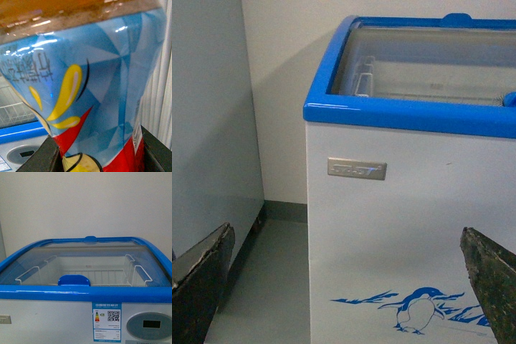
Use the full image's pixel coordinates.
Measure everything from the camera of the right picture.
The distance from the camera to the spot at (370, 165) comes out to 0.35 meters.
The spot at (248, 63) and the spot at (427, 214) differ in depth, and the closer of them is the spot at (427, 214).
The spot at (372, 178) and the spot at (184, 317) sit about 0.30 meters from each other.
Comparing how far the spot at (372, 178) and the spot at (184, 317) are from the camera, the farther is the spot at (372, 178).
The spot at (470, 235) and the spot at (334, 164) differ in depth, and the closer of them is the spot at (470, 235).
